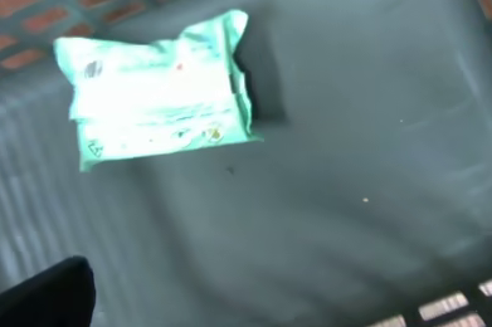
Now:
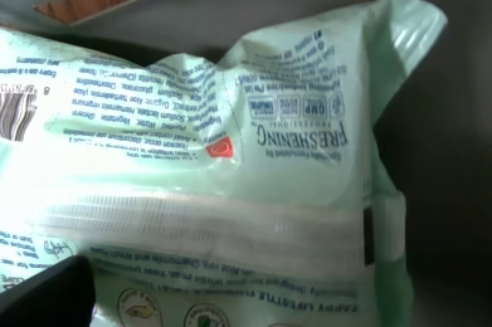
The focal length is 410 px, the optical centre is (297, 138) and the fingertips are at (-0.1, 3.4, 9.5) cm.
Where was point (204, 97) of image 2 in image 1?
[171, 51]
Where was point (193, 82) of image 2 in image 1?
[165, 48]
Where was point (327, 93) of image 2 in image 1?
[213, 42]
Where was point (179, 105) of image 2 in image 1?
[162, 56]
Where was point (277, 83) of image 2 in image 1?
[196, 41]
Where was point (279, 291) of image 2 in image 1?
[206, 111]
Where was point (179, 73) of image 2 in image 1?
[159, 46]
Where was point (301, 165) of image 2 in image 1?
[208, 65]
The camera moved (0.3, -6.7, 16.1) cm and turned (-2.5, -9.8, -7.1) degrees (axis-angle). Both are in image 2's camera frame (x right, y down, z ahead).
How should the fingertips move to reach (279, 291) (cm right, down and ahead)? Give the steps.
In image 1: (206, 111)
Lens distortion: small
Without the rotation = (206, 111) rotated by (2.5, 9.8, 7.1) degrees = (282, 87)
Disparity in y = 87 − 291 = -204 px
Pixels from centre = 87 − 138 = -51 px
Depth = (focal length × move down − pixels from centre × move ahead) / disparity = (410 × (-6.7) − (-51) × 16.1) / (-204) = (-2747 − (-821.1)) / (-204) = -1925.9 / (-204) = 9.4 cm
Right of the camera = (x − centre x) × depth / focal length = (279 − 297) × 9.4 / 410 = -0.4 cm
Down from the camera = (y − centre y) × depth / focal length = (291 − 138) × 9.4 / 410 = 3.5 cm
From the fingertips = (right, down, depth) − fingertips = (-0.4, 3.5, 9.4) − (-0.1, 3.4, 9.5) = (-0.3, 0.1, -0.1) cm
Is that point where the fingertips would close? yes
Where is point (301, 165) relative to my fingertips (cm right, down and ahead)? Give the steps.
In image 1: (208, 65)
Lens distortion: small
Without the rotation = (208, 65) rotated by (2.5, 9.8, 7.1) degrees = (289, 42)
Disparity in y = 42 − 165 = -123 px
Pixels from centre = 42 − 138 = -96 px
Depth = (focal length × move down − pixels from centre × move ahead) / disparity = (410 × (-6.7) − (-96) × 16.1) / (-123) = (-2747 − (-1545.6)) / (-123) = -1201.4 / (-123) = 9.8 cm
Right of the camera = (x − centre x) × depth / focal length = (301 − 297) × 9.8 / 410 = 0.1 cm
Down from the camera = (y − centre y) × depth / focal length = (165 − 138) × 9.8 / 410 = 0.6 cm
From the fingertips = (right, down, depth) − fingertips = (0.1, 0.6, 9.8) − (-0.1, 3.4, 9.5) = (0.2, -2.8, 0.3) cm
Is that point where the fingertips would close? no
